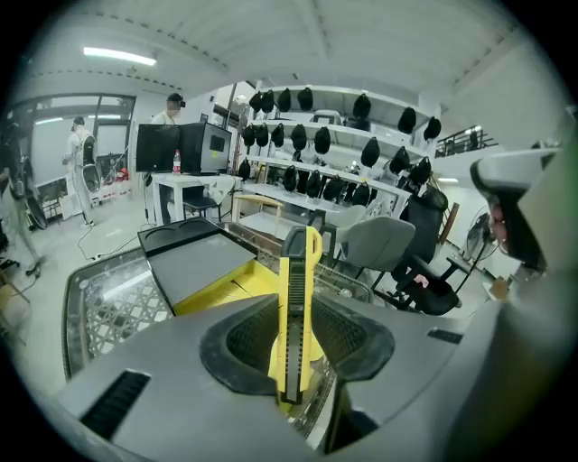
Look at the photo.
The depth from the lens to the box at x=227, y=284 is one foot.
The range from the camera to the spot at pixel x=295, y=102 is four feet.
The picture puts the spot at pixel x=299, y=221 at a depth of seven feet.
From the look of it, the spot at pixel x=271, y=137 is four feet from the camera.
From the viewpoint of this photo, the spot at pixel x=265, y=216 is seven feet away.
